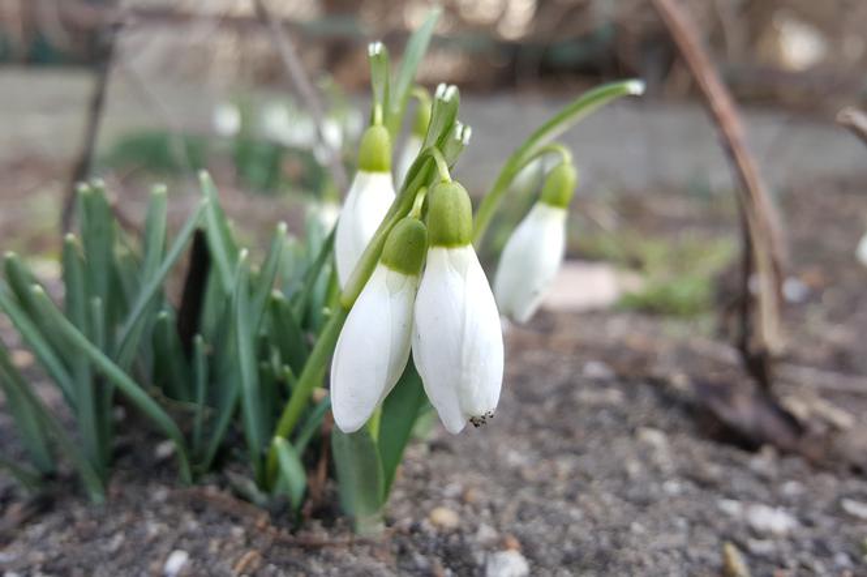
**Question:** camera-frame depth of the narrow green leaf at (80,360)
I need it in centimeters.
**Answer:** The narrow green leaf at (80,360) appears at a camera distance of 17.4 centimeters.

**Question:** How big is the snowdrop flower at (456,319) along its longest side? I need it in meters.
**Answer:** In the real world, the longest dimension of the snowdrop flower at (456,319) is about 0.026 meters.

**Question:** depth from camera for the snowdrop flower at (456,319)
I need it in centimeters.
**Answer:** Relative to the camera, the snowdrop flower at (456,319) sits at a depth of 13.8 centimeters.

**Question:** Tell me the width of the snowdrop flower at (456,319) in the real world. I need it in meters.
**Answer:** The width of the snowdrop flower at (456,319) is 0.009 meters.

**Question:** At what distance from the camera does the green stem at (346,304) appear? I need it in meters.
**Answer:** From the lens, the green stem at (346,304) is about 0.149 meters away.

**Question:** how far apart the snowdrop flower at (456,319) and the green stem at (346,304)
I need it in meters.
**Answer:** A string stretched from the snowdrop flower at (456,319) to the green stem at (346,304) would measure 0.016 meters.

